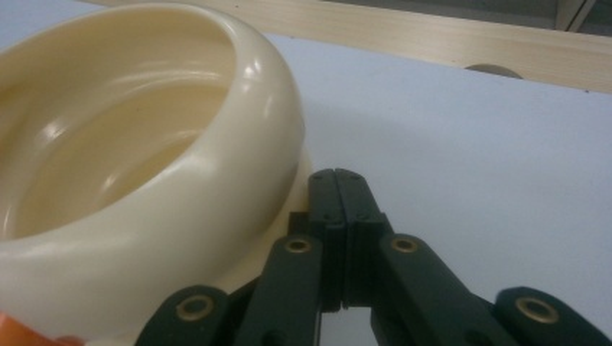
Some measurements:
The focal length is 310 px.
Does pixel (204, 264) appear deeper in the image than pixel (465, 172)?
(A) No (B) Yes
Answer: A
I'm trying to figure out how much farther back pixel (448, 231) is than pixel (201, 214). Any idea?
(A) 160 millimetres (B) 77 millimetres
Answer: B
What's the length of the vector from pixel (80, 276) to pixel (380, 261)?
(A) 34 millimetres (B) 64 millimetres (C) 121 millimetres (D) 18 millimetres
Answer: B
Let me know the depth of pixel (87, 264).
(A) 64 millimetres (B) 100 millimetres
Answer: A
